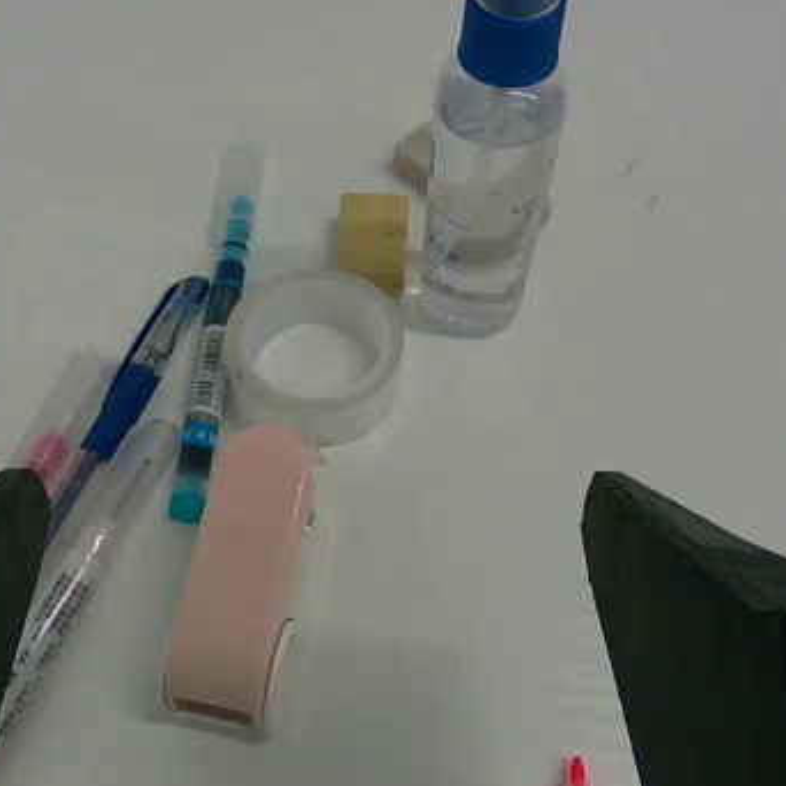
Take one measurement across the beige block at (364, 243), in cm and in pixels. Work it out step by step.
Physical span: about 2.3 cm
Edges: (334, 242), (408, 246)
Span in the image = sqrt((408 - 334)^2 + (246 - 242)^2) = 74 px
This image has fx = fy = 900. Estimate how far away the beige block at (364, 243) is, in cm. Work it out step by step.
Distance from the camera = focal length * physical span / span in the image = 900 * 2.3 / 74 = 28.0 cm
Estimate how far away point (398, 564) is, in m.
0.230
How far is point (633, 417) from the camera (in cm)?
25.3
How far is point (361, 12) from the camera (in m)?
0.359
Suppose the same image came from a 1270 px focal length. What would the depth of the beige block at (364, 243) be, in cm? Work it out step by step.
Distance from the camera = focal length * physical span / span in the image = 1270 * 2.3 / 74 = 39.5 cm
